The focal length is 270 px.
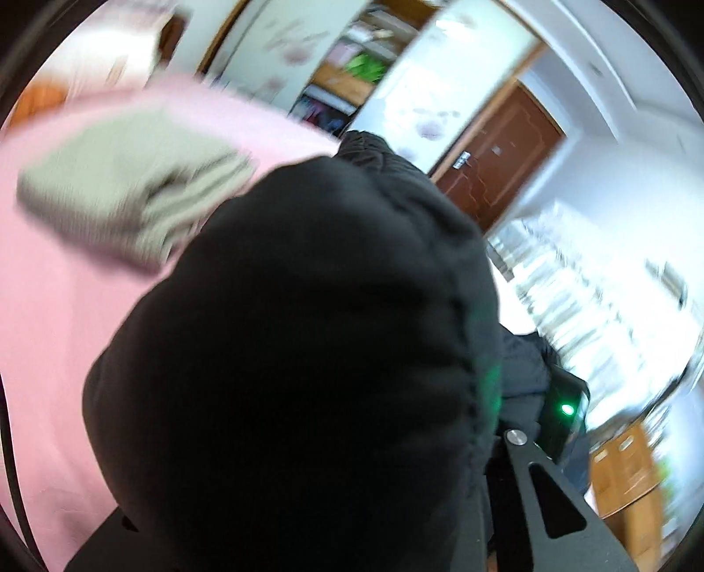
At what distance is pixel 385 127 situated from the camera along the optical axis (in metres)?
1.607

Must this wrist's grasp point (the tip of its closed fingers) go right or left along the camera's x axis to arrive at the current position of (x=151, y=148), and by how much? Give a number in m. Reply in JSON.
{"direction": "left", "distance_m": 0.207}

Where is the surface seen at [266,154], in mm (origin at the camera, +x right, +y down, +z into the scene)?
(-187, -323, 522)

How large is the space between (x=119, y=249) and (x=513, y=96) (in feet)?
9.520

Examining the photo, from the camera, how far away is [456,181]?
2252mm

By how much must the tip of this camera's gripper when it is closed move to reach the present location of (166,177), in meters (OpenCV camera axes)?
(-0.173, -0.151, 0.064)

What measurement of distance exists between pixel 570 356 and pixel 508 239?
985 millimetres

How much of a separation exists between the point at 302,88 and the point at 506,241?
69.52 inches

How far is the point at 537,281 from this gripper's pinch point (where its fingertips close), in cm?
160.3

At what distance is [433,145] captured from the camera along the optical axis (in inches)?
64.36

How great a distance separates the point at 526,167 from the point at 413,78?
1470 millimetres

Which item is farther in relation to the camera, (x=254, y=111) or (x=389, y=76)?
(x=389, y=76)

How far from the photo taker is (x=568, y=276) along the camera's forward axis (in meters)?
1.154

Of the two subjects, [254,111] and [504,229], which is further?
[504,229]

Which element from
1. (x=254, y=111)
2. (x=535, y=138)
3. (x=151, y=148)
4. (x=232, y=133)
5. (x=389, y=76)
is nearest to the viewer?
(x=151, y=148)

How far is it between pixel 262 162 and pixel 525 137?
264.5 centimetres

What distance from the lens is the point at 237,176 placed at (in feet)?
1.102

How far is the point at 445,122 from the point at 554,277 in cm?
124.9

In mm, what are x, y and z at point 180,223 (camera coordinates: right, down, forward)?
(-163, -74, 217)

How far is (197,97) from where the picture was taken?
663mm

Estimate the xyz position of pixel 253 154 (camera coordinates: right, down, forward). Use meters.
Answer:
(-0.202, -0.300, 0.479)

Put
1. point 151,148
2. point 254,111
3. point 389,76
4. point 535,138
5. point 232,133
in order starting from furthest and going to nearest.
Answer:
point 535,138, point 389,76, point 254,111, point 232,133, point 151,148

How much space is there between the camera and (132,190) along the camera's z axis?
5.96 inches

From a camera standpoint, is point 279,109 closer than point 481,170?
Yes

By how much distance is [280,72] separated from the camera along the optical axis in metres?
1.365

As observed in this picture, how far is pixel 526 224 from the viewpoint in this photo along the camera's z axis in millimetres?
1596
